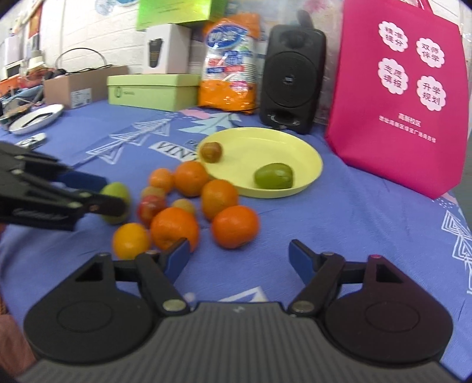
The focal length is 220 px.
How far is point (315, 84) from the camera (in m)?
0.377
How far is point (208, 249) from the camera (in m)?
0.188
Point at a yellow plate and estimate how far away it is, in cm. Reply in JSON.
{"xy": [248, 148], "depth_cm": 36.1}
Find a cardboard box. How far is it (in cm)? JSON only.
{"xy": [77, 89], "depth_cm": 51.4}
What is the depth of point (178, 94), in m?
0.477
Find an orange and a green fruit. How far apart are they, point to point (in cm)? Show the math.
Orange: pixel (235, 226), depth ≈ 17.5 cm
Green fruit: pixel (273, 176), depth ≈ 24.8 cm
Difference in the image plane ≈ 6.2 cm
Depth difference = 24.8 − 17.5 = 7.3 cm
Distance = √(difference in the image plane² + depth difference²) = √(6.2² + 7.3²) = 9.6 cm
